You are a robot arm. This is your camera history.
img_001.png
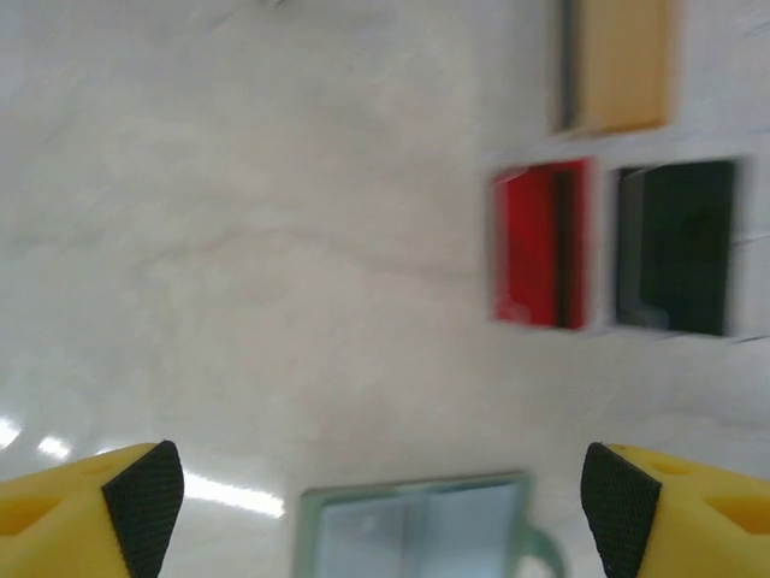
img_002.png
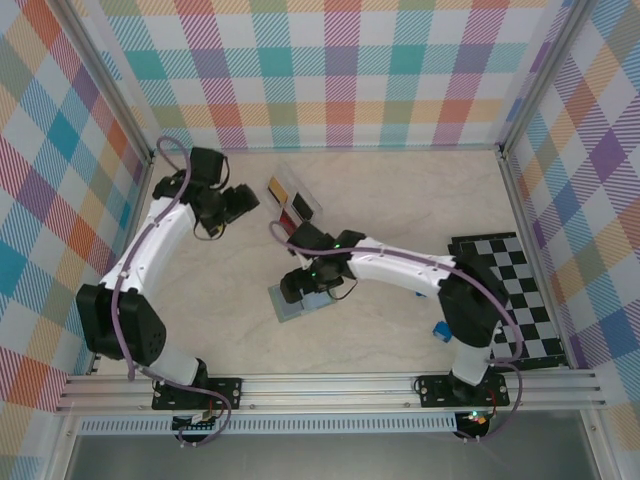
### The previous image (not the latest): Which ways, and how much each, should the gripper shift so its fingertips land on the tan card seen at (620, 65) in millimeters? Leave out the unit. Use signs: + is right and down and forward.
(116, -71, 181)

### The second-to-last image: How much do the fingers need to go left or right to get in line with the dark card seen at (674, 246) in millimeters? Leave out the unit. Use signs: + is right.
145

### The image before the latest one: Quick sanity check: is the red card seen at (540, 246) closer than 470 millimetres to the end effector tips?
yes

